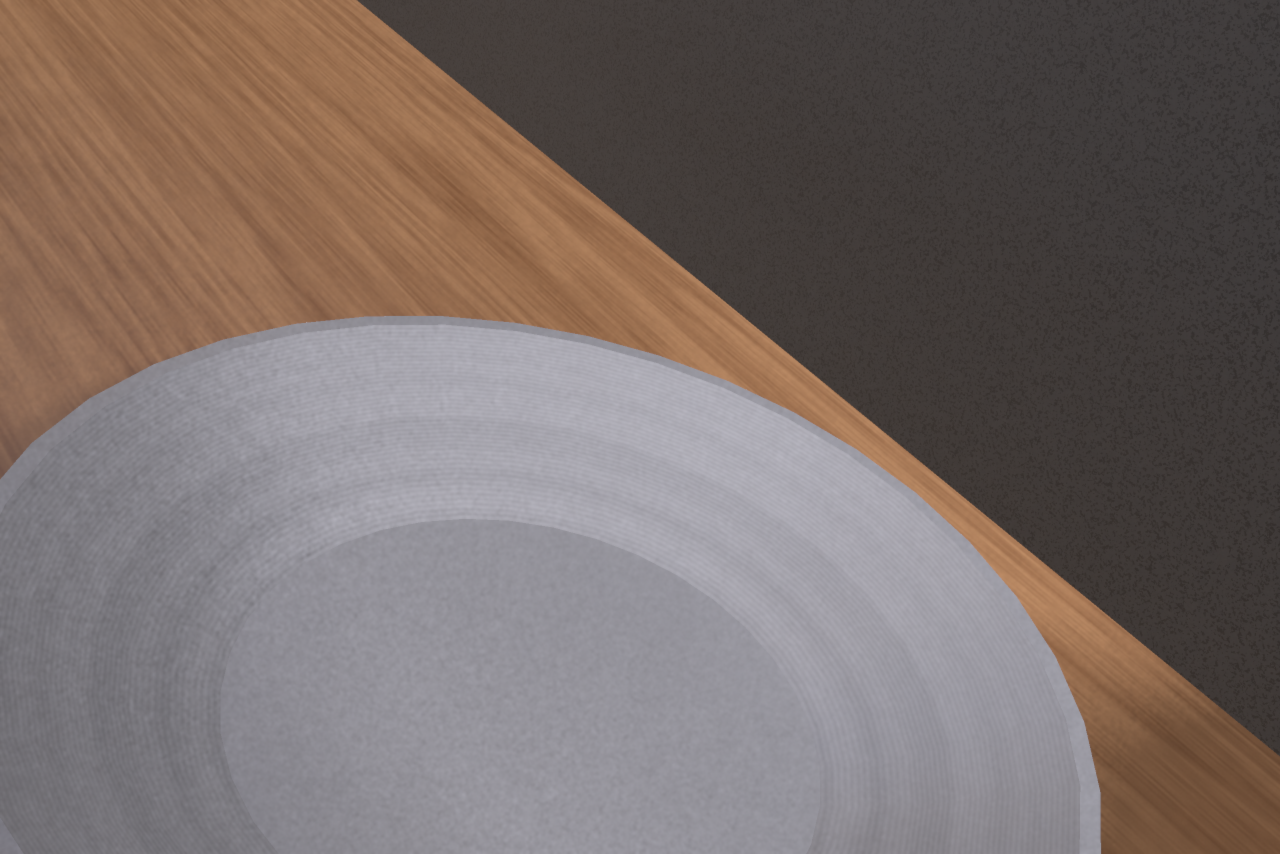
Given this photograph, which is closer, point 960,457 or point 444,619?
point 444,619

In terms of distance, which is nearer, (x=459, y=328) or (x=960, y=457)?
(x=459, y=328)

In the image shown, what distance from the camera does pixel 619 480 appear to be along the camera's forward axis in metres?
0.260

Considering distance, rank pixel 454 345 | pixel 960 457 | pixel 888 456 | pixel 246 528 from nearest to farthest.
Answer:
pixel 246 528 → pixel 454 345 → pixel 888 456 → pixel 960 457

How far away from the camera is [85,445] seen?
0.693ft

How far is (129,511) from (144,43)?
224 millimetres

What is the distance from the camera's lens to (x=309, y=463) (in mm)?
239

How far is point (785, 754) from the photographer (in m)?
0.221

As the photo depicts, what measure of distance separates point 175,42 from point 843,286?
0.363m

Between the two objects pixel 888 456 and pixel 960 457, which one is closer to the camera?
pixel 888 456

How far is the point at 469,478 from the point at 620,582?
3.3 centimetres

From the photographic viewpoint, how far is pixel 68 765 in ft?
0.560

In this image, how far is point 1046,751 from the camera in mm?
210

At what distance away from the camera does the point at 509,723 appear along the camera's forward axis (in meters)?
0.212

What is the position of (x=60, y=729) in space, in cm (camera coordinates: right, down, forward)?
(-7.2, 3.8, 17.5)

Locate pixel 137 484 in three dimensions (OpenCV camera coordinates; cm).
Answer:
(-7.7, 0.9, 21.5)

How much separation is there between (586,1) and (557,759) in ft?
2.120

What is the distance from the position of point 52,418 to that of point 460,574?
0.261 feet

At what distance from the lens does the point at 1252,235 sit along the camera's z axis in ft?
1.698

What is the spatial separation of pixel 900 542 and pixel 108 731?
0.133m

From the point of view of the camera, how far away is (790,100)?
682 mm

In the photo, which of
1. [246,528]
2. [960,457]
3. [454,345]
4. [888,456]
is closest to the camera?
[246,528]

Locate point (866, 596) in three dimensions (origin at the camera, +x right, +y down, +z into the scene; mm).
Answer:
(39, 29, 243)
